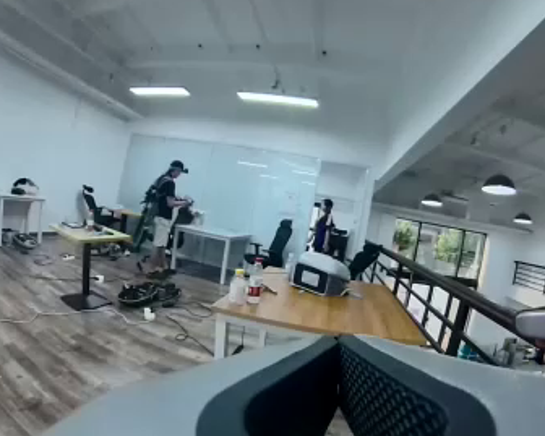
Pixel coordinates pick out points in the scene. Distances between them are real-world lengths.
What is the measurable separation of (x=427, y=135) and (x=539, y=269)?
7.233 meters

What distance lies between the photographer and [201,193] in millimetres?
5002

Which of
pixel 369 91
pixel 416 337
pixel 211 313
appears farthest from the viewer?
pixel 369 91

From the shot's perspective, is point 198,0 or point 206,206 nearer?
point 198,0

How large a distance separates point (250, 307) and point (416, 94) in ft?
8.651

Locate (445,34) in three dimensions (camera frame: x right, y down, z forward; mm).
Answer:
(1357, -1591, 1426)

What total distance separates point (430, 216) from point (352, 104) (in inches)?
161.96

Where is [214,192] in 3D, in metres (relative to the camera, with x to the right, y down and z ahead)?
(-1.136, -0.502, 4.942)

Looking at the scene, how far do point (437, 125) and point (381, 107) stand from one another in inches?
116.28

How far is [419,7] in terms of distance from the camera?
190.2 cm

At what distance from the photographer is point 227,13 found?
296.5cm

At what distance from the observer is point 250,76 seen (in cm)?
427.9

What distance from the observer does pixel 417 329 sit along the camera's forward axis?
1025mm

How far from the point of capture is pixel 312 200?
4.518 meters

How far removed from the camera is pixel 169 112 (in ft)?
17.502

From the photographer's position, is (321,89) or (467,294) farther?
(321,89)

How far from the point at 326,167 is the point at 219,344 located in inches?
175.27

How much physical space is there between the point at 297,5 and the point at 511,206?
7.295 metres

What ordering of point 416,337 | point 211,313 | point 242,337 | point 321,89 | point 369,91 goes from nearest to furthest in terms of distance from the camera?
point 416,337, point 242,337, point 211,313, point 369,91, point 321,89

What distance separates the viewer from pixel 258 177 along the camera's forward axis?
4.767m

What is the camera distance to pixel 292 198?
4599 millimetres

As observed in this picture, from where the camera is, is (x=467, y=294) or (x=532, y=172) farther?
(x=532, y=172)

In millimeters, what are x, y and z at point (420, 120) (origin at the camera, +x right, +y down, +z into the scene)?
(1389, -962, 1971)
